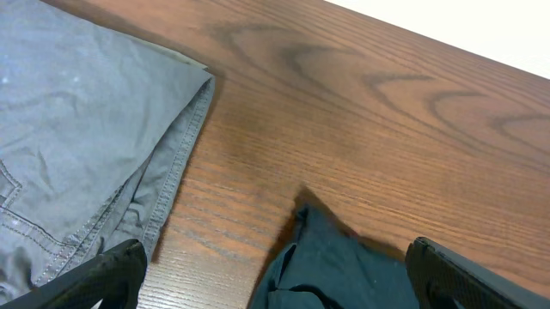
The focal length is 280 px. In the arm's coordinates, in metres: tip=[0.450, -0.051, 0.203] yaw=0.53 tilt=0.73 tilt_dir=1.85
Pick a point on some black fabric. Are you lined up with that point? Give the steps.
Black fabric: pixel (327, 273)
Going straight down, the gripper lands at: (233, 233)
Gap right in the picture ≈ 0.101 m
Gap up in the picture ≈ -0.041 m
Picture right, in the arm's axes = (cos(yaw), sin(yaw)) = (cos(0.53), sin(0.53)) = (0.863, 0.506)
Picture up, in the arm's axes = (-sin(yaw), cos(yaw)) = (-0.506, 0.863)
Move = gap right × picture right + gap up × picture up = 0.101 × (0.863, 0.506) + (-0.041) × (-0.506, 0.863) = (0.108, 0.016) m
Goal = tip + move = (0.450, -0.051) + (0.108, 0.016) = (0.558, -0.035) m
Distance to move = √(0.108² + 0.016²) = 0.109 m
Lined up (within 0.02 m)? 0.109 ≥ 0.02, so no
